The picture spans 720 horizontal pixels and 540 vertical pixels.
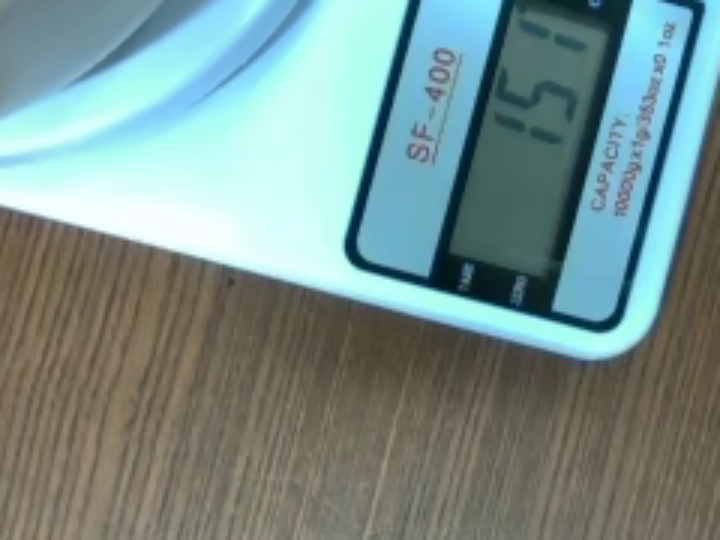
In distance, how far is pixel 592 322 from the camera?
18.6cm

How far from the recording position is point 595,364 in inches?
7.88

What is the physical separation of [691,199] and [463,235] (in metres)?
0.05

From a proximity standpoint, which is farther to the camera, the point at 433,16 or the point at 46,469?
the point at 46,469

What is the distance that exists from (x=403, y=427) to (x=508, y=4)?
0.09 metres

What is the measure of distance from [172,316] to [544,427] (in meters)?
0.08

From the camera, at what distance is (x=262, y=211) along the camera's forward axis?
0.19 metres

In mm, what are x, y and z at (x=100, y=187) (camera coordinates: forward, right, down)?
(198, -49, -16)

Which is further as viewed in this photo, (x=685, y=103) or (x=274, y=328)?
(x=274, y=328)

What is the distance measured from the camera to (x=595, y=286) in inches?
7.30

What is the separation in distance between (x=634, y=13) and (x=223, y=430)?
12.1 centimetres

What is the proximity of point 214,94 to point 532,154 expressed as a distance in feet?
0.20

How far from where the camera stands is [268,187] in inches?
7.57

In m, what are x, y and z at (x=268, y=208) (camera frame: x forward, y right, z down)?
(0.192, -0.017, -0.012)

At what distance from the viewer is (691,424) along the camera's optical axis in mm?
196

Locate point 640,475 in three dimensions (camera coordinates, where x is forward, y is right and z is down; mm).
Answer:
(198, 59, 43)

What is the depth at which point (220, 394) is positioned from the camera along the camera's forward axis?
0.21 metres

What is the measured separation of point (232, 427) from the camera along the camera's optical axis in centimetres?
21.3

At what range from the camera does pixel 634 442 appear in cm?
19.8
